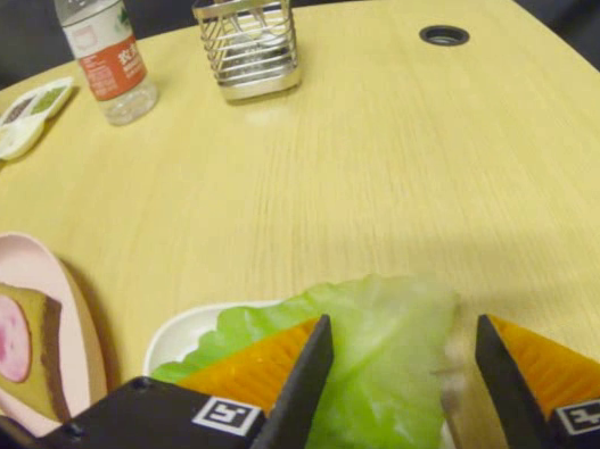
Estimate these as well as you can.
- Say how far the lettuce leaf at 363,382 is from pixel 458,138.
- 198 millimeters
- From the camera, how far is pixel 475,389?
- 143 millimeters
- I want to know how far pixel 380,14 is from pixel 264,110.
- 236 millimeters
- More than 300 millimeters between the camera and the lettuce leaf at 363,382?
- no
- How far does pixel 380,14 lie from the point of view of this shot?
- 379 millimeters
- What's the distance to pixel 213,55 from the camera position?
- 289 millimeters
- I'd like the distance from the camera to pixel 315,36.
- 371 millimeters
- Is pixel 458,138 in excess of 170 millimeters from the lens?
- yes
